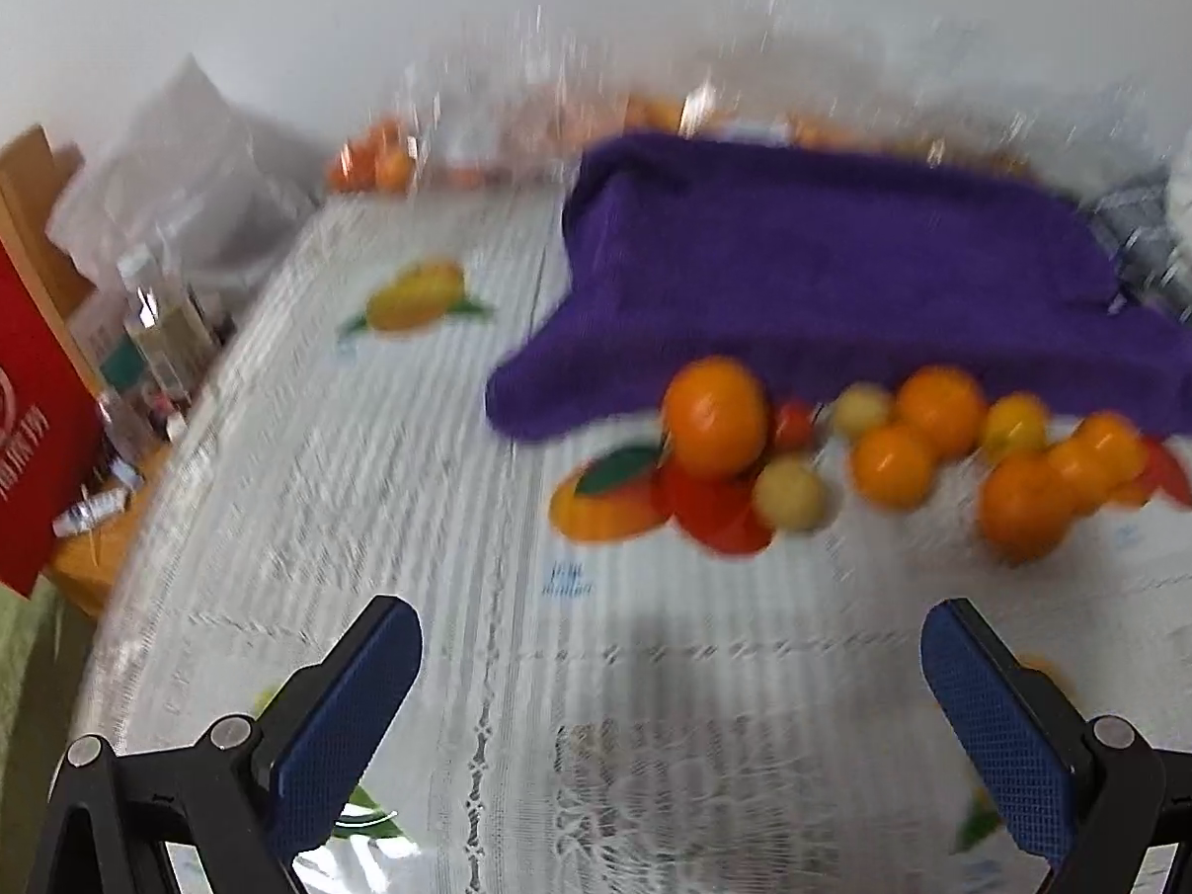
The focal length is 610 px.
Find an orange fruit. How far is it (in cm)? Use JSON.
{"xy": [717, 410], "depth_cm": 21.1}
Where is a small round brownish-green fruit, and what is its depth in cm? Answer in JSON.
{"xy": [788, 491], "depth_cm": 20.6}
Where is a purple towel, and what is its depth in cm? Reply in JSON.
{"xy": [832, 272], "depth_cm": 32.3}
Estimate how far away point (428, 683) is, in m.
0.17
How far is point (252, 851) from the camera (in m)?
0.04
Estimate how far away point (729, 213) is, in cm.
36.1
